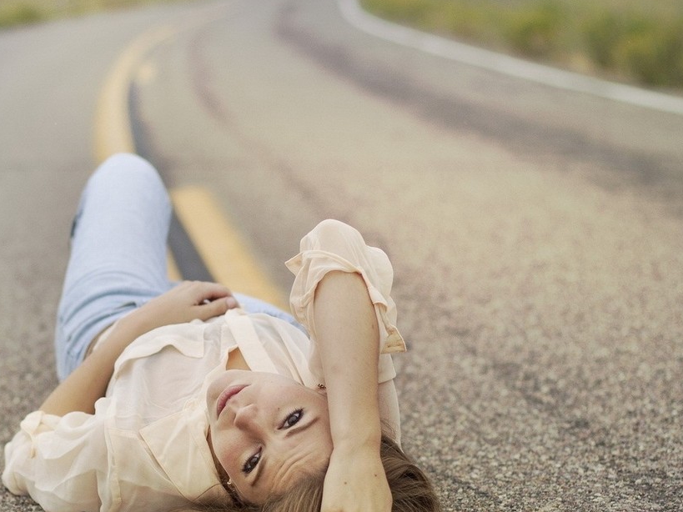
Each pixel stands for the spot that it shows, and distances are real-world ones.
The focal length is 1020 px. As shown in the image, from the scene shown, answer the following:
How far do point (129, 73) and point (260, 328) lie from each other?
10340mm

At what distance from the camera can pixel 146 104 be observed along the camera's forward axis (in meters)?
9.43

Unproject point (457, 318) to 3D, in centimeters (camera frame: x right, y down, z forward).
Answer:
(40, 22, 362)

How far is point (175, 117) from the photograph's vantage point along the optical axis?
8566 mm

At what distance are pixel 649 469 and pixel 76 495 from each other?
1.30 m

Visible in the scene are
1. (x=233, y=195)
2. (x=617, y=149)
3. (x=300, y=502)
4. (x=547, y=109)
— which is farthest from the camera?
(x=547, y=109)

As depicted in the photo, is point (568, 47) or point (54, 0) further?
point (54, 0)

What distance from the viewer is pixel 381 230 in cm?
481

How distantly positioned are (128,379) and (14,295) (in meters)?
1.82

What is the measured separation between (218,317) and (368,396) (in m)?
0.71

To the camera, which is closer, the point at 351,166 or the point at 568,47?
the point at 351,166

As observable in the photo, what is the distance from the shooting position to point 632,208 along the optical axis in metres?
5.21

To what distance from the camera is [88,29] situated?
21.8m

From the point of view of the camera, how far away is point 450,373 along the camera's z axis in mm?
3084

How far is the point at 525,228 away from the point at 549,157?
1882 millimetres

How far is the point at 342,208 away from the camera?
17.3 feet

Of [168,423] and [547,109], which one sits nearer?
[168,423]

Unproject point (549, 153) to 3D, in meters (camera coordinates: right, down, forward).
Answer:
(1.33, -0.66, 6.75)

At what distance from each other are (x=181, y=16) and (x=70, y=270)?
1012 inches

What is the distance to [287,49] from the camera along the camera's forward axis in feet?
51.4

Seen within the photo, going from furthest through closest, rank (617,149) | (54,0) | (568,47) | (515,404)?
1. (54,0)
2. (568,47)
3. (617,149)
4. (515,404)

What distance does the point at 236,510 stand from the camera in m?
2.11

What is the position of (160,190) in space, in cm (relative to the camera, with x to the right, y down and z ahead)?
(-62, -22, 346)
